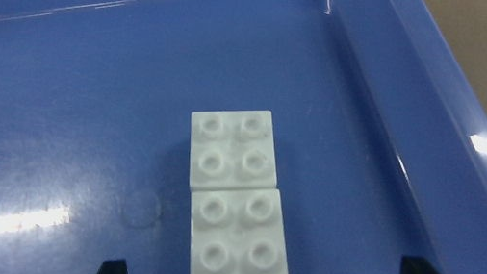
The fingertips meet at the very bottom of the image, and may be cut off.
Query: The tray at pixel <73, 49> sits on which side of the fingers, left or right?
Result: left
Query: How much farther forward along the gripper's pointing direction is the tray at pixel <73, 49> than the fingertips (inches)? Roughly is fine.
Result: 3 in
